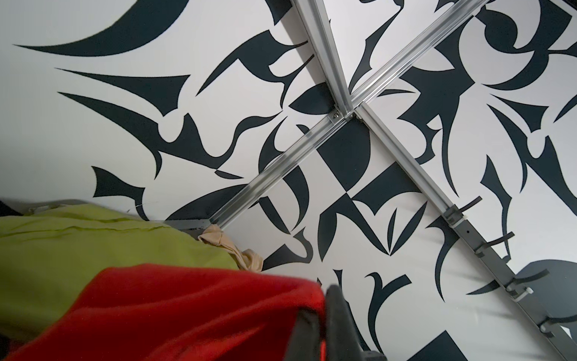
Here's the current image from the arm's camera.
> Give me the range from the camera to the surface at [481, 255]. Answer in mm.
around 440 mm
> Of the two, the surface at [564, 274] and the surface at [500, 13], which is closest to the camera?
the surface at [564, 274]
> Which is at less depth: the surface at [287, 187] or the surface at [149, 142]?
the surface at [149, 142]
